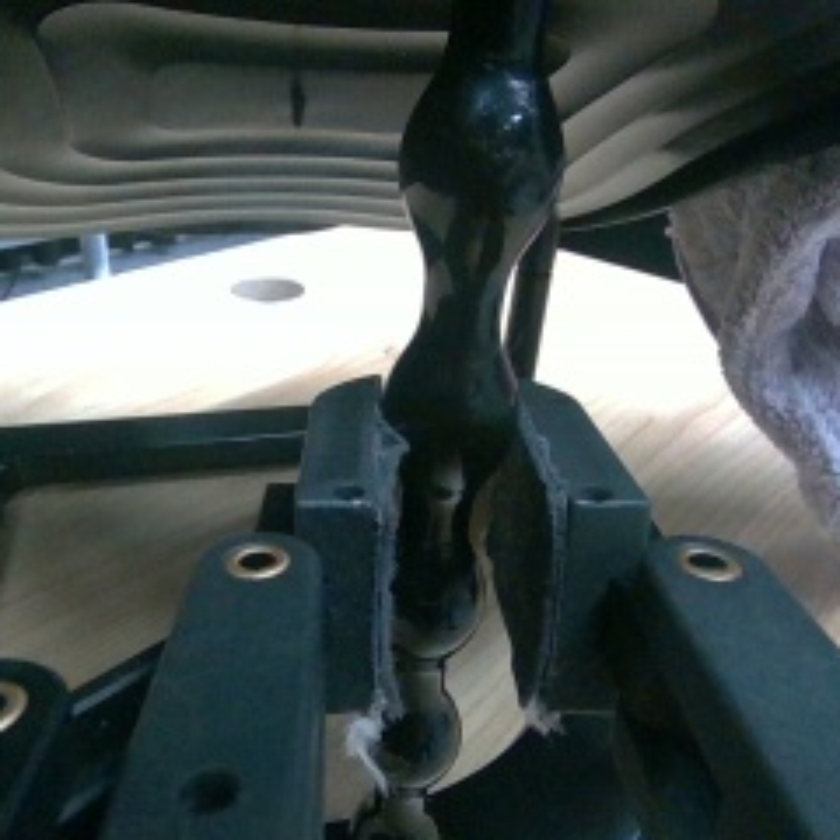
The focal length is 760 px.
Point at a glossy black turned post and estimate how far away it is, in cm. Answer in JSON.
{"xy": [484, 141], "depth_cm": 7.4}
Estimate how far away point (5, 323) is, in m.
0.44
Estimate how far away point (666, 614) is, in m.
0.07
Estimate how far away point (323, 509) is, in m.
0.08
